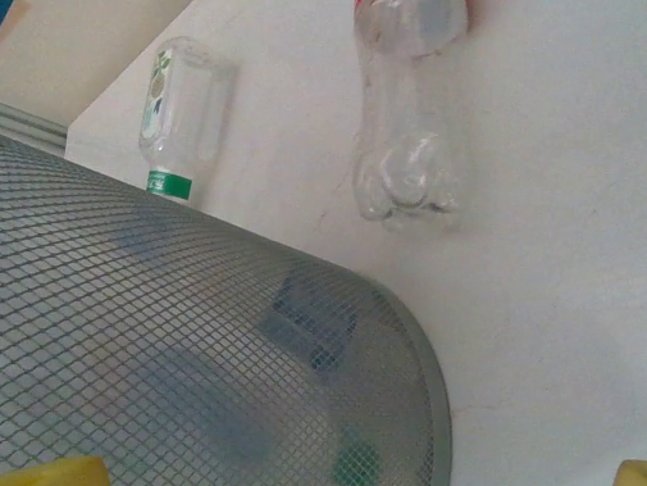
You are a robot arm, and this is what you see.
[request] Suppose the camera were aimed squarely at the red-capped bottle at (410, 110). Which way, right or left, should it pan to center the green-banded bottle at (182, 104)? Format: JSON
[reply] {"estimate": "left"}
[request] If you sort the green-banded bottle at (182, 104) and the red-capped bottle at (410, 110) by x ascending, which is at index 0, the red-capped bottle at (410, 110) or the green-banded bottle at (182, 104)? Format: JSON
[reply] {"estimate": "the green-banded bottle"}
